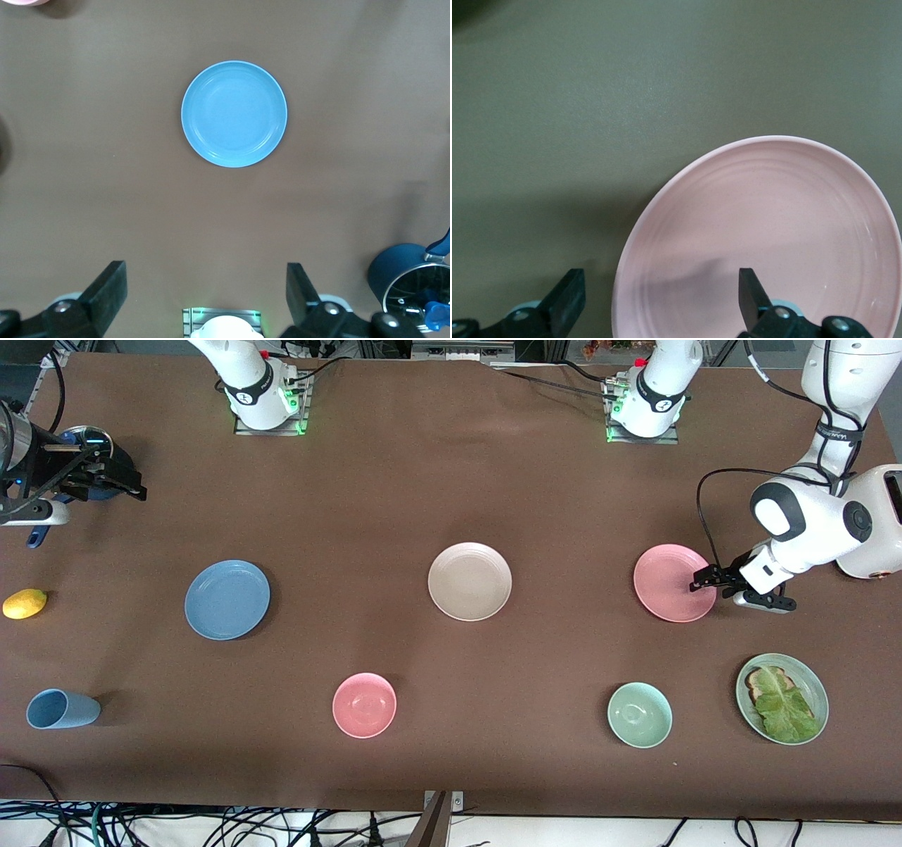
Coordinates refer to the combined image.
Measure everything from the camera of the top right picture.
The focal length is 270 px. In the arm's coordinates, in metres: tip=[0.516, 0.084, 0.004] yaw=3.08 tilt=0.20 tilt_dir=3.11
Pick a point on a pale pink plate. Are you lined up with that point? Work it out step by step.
Pale pink plate: pixel (767, 239)
Going straight down, the gripper lands at: (659, 268)
Error right in the image ≈ 0.076 m
Error up in the image ≈ 0.012 m
Image right, in the arm's axes = (cos(yaw), sin(yaw)) = (cos(3.08), sin(3.08)) = (-0.998, 0.062)
Image up, in the arm's axes = (-sin(yaw), cos(yaw)) = (-0.062, -0.998)
Move = error right × image right + error up × image up = 0.076 × (-0.998, 0.062) + 0.012 × (-0.062, -0.998) = (-0.077, -0.007) m
Target = tip + move = (0.516, 0.084) + (-0.077, -0.007) = (0.439, 0.077) m
Distance to move = √((-0.077)² + (-0.007)²) = 0.077 m
Lined up (within 0.02 m)? 0.077 ≥ 0.02, so no
